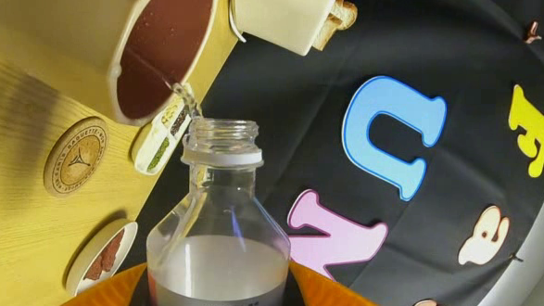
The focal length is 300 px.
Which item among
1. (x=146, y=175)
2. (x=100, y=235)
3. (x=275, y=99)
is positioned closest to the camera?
(x=100, y=235)

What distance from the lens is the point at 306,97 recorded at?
763mm

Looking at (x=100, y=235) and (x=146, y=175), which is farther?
(x=146, y=175)

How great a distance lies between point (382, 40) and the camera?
0.797m

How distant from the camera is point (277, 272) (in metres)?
0.110

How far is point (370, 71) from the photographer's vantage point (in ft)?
2.584

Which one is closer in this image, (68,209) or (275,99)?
(68,209)

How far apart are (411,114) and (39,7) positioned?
34.31 inches

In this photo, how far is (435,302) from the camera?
803 millimetres

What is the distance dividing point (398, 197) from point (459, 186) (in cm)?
23.7

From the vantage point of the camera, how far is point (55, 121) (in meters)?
0.188

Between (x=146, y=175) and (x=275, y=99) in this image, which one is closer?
(x=146, y=175)

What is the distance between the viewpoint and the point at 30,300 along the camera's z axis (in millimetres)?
227

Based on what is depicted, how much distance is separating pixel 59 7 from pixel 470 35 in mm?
1180

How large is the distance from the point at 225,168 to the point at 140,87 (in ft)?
0.184

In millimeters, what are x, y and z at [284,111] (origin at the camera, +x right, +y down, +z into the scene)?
(34, -117, 755)

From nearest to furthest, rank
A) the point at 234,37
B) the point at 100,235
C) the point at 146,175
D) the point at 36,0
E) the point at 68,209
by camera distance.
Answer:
the point at 36,0 → the point at 68,209 → the point at 100,235 → the point at 146,175 → the point at 234,37

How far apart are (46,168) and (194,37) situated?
0.575ft

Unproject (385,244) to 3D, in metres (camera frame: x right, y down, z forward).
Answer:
(0.323, 0.290, 0.776)

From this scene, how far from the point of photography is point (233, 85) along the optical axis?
0.743m

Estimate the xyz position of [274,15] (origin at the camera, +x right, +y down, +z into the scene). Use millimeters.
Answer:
(12, -246, 432)

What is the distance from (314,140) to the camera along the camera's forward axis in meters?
0.760

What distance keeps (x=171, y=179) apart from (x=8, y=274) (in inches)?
20.71
